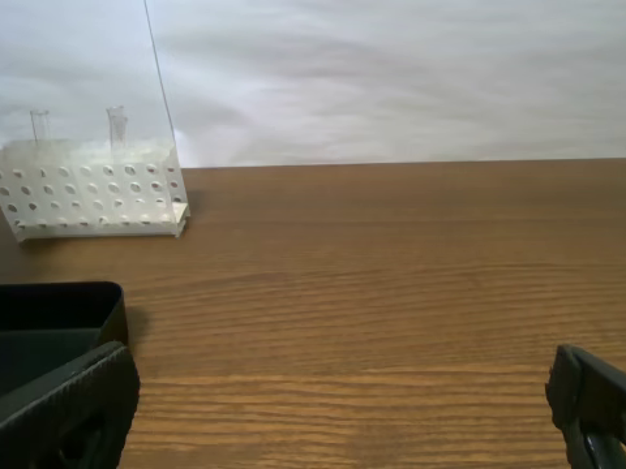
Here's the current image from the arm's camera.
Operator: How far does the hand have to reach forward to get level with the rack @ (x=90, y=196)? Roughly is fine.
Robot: Approximately 34cm
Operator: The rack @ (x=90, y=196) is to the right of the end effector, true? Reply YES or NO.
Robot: NO
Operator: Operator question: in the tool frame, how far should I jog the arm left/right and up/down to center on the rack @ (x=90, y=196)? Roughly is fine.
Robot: Left 27cm, then down 10cm
